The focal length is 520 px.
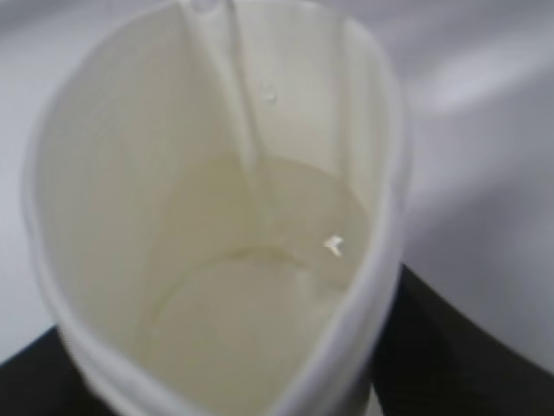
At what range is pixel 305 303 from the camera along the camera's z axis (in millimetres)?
168

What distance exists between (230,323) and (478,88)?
147mm

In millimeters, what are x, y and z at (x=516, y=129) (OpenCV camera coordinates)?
(95, -31, 208)

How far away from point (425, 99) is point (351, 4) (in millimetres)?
90

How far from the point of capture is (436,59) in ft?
0.80

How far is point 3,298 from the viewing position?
22.1 cm

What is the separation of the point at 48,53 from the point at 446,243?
11.34 inches

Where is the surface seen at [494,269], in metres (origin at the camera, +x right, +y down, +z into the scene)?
(0.072, 0.020, 0.176)

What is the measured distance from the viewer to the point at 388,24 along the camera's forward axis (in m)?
0.27

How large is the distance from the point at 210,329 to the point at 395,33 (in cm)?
17.8

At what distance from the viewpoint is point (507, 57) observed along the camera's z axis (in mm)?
233

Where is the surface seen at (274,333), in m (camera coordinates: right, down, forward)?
(-0.001, 0.039, 0.166)

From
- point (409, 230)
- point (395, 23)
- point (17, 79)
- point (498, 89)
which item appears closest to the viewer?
point (409, 230)

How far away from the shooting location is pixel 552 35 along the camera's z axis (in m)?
0.23

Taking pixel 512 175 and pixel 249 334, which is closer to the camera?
pixel 249 334

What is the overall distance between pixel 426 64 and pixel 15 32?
299 millimetres

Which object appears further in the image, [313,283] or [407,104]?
[407,104]

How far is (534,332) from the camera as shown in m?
0.16

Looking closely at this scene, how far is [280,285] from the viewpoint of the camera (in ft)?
0.57

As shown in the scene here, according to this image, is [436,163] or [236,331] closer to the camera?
[236,331]

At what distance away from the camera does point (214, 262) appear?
0.18 m

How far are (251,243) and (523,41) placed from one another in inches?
6.27

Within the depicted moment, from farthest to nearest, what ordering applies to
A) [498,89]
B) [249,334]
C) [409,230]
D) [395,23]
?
[395,23]
[498,89]
[409,230]
[249,334]
